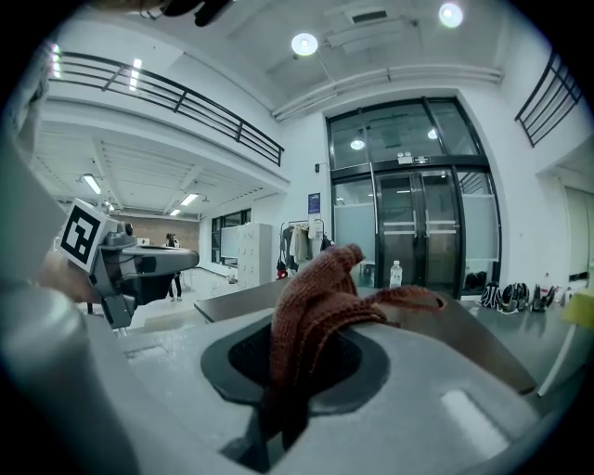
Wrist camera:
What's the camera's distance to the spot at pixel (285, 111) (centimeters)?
It's 303.7 cm away.

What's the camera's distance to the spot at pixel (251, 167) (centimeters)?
It's 242.2 cm away.

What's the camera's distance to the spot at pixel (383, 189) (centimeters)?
It's 245.3 cm away.

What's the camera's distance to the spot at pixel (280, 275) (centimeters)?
It's 290.5 cm away.

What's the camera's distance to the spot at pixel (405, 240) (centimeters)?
It's 224.4 cm away.

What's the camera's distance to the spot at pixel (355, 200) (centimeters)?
It's 277.4 cm away.

